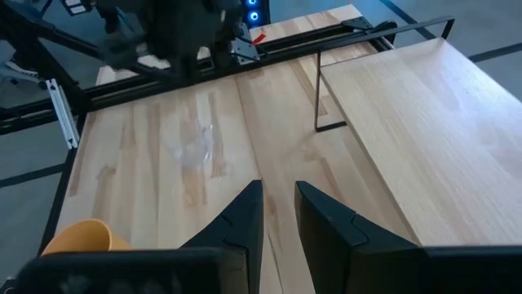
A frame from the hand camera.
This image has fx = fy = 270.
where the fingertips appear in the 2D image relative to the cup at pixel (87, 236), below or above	Above.
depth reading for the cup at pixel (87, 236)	13.4 inches.
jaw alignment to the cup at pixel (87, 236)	9.2 inches left, 6.7 inches down.
